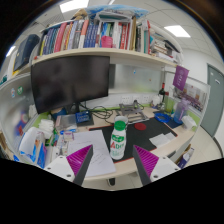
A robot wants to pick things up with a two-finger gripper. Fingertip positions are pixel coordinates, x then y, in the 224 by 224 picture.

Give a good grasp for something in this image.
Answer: [[110, 130], [128, 132]]

